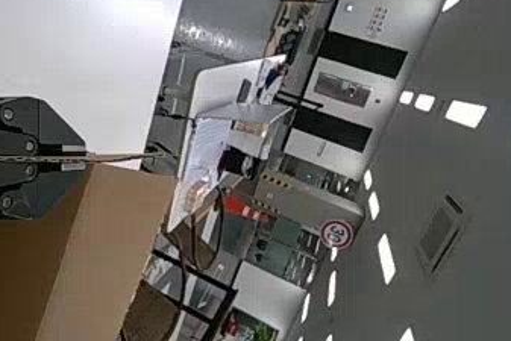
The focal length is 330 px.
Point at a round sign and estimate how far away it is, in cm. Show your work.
Location: (335, 231)
Edge pixels: (322, 234), (352, 234)
Size in the image = 352 − 322 = 30 px
Real size ≈ 41.9 cm
Depth = focal length × real size ÷ size in the image = 330 × 41.9 ÷ 30 = 460.9 cm
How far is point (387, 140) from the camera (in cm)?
865.3
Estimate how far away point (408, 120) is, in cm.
725.7
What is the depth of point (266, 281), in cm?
1068.8
